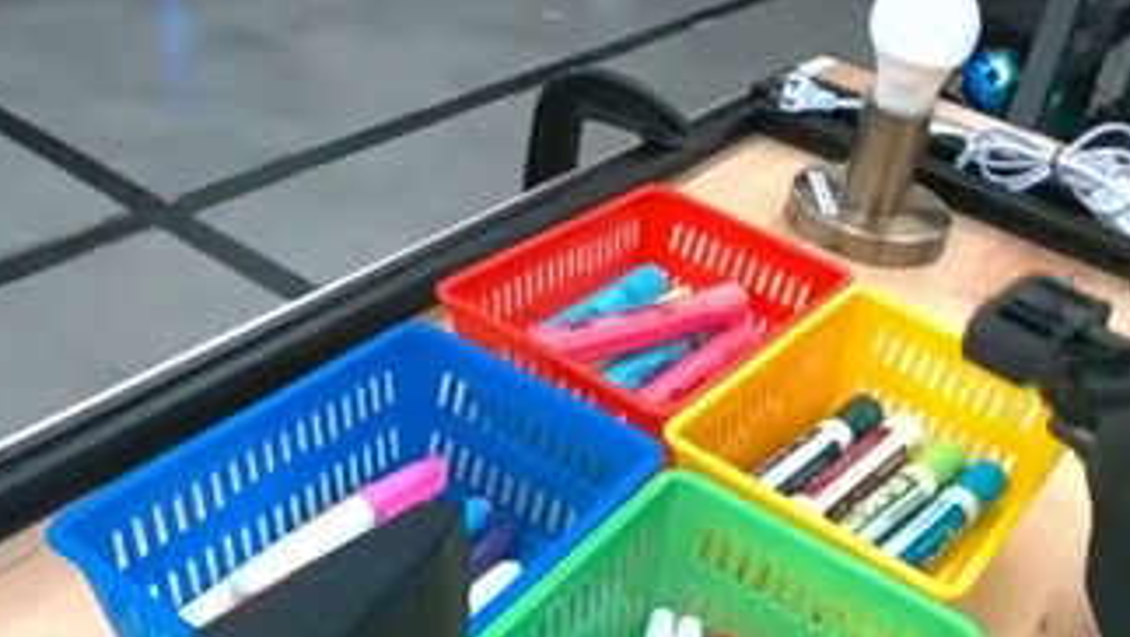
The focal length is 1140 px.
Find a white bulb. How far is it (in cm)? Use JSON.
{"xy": [928, 1], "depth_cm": 60.3}
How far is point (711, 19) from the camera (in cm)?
379.6
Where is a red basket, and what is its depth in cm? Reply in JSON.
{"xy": [662, 229], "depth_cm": 55.1}
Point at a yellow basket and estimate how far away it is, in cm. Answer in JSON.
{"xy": [865, 344], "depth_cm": 50.3}
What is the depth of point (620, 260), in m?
0.542
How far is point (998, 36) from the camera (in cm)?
246.6
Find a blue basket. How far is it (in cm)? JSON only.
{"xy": [414, 397], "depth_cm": 42.1}
